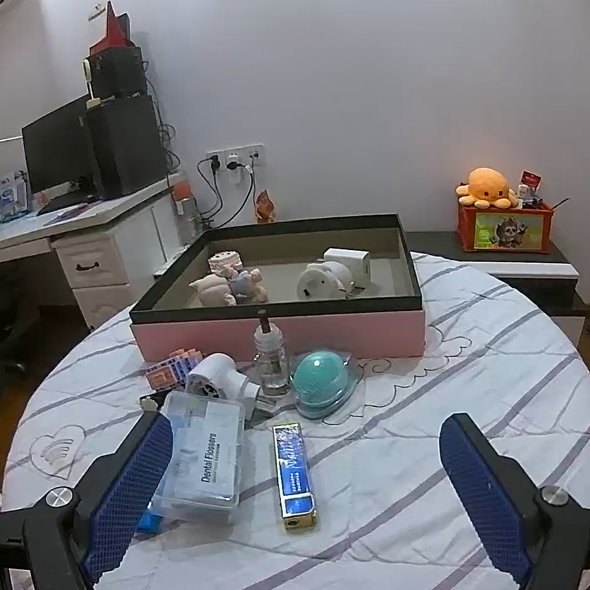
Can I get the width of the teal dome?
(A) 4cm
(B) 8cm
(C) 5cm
C
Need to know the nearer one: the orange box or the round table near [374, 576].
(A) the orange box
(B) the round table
B
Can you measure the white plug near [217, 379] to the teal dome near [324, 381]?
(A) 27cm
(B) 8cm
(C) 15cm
B
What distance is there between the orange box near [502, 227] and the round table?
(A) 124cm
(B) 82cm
A
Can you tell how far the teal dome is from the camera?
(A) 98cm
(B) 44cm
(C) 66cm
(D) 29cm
D
